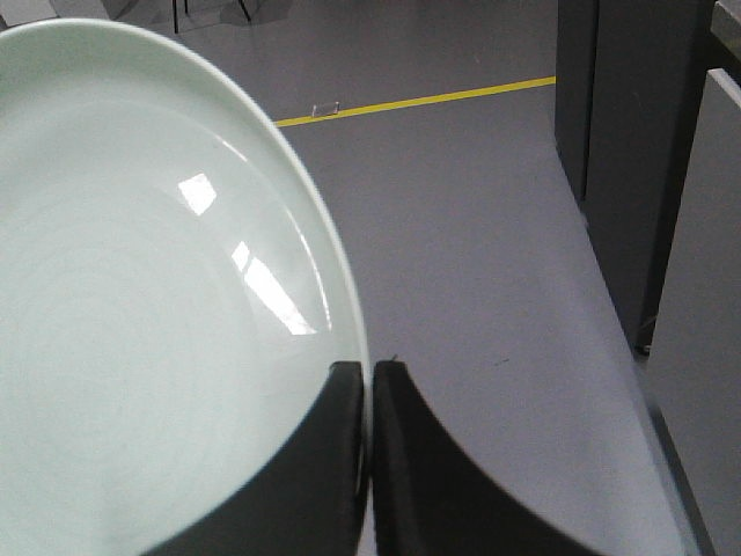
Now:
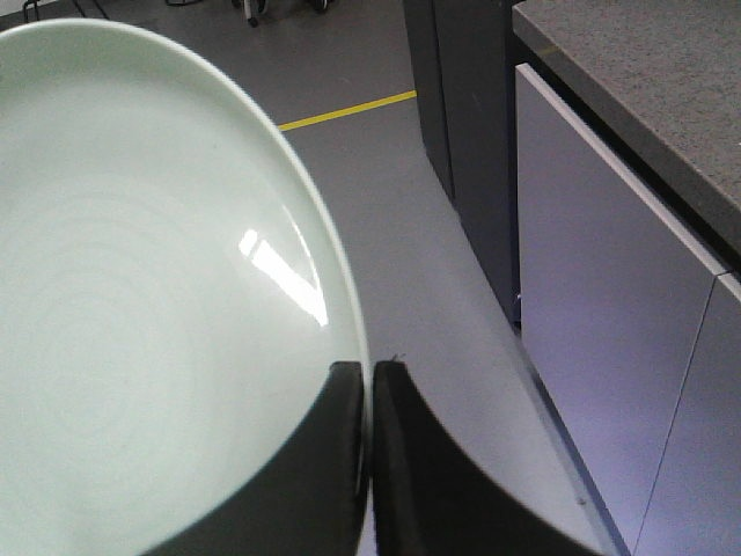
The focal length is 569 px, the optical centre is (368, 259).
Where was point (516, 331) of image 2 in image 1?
[638, 358]
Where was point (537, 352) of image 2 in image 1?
[664, 388]
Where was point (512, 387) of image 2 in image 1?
[624, 417]
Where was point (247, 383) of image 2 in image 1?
moved
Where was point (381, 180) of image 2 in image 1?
[502, 170]
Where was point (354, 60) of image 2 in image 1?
[488, 39]
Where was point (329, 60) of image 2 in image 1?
[461, 37]
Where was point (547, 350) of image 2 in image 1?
[678, 389]
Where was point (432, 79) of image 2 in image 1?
[581, 69]
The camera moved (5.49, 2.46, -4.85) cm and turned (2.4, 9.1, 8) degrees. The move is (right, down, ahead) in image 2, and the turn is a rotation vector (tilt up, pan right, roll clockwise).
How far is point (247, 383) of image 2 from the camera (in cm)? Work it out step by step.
In image 1: it moved, so can't triangulate
Depth by eye ~ 14.6 cm
